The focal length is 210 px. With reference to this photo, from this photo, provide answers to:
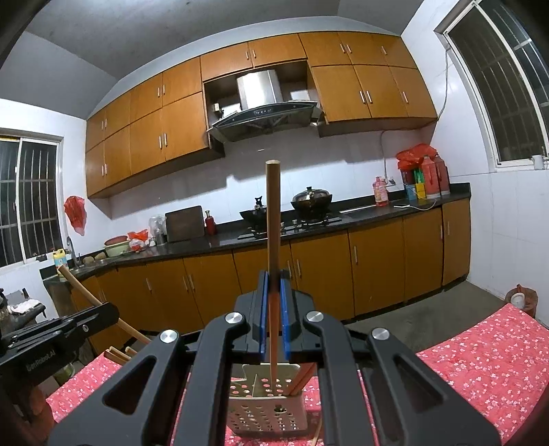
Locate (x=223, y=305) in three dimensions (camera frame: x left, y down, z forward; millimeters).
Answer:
(361, 590, 1415)

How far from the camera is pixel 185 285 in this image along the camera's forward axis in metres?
1.419

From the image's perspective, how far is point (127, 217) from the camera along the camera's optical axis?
2030mm

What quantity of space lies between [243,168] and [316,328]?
6.223ft

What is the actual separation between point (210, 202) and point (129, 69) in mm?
1852

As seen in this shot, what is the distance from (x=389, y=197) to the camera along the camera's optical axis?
1.757m

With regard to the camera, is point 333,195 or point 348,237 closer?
point 348,237

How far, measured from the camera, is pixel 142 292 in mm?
1470

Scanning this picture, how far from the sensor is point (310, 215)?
155.4cm

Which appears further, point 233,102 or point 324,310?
point 233,102

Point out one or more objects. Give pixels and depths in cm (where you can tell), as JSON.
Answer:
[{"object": "small pot", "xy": [522, 298]}, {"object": "holder", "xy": [267, 408]}, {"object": "thin wooden chopstick", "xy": [273, 219], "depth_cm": 10.1}]

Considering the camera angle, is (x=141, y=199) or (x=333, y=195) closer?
(x=333, y=195)

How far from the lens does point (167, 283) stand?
4.696ft

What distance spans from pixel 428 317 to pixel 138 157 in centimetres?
267.4

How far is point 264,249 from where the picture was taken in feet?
4.400

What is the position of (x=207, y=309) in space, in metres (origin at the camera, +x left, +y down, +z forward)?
(0.499, 0.642, 1.432)

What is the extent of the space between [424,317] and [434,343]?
0.986 feet

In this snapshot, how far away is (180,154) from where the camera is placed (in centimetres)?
152.4
